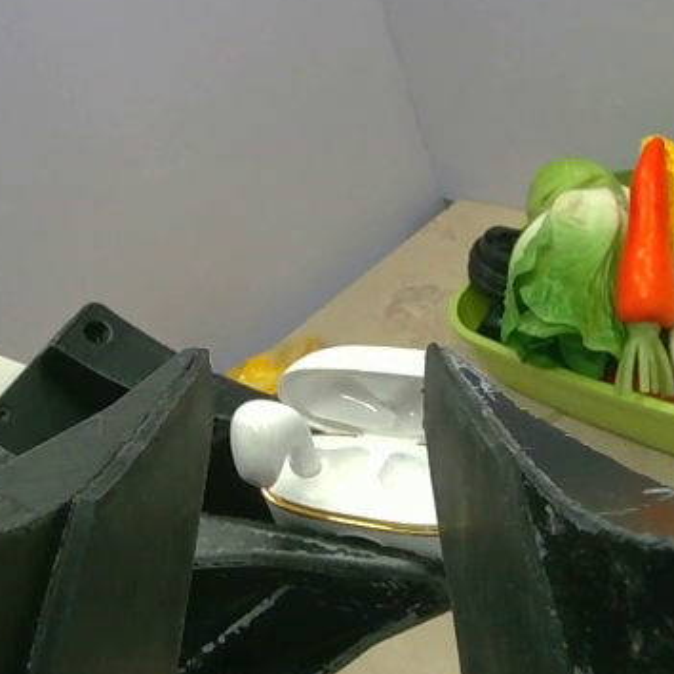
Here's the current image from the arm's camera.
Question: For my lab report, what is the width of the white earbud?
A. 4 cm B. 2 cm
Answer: B. 2 cm

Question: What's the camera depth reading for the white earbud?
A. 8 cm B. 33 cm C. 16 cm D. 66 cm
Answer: C. 16 cm

